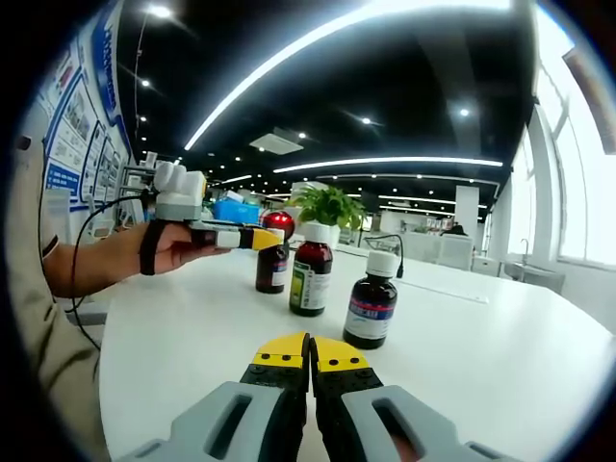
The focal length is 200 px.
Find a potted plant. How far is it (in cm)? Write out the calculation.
Pixel: (328, 206)
Edge pixels: (303, 190), (347, 226)
Size in pixels = sqrt((347 - 303)**2 + (226 - 190)**2) = 57 px
True size ~ 28.6 cm
Distance = focal length * true size / size in pixels = 200 * 28.6 / 57 = 100.4 cm
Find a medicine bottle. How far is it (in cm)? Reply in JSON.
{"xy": [375, 294], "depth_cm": 18.1}
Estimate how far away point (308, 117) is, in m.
3.182
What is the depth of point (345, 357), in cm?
7.8
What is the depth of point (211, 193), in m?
5.592
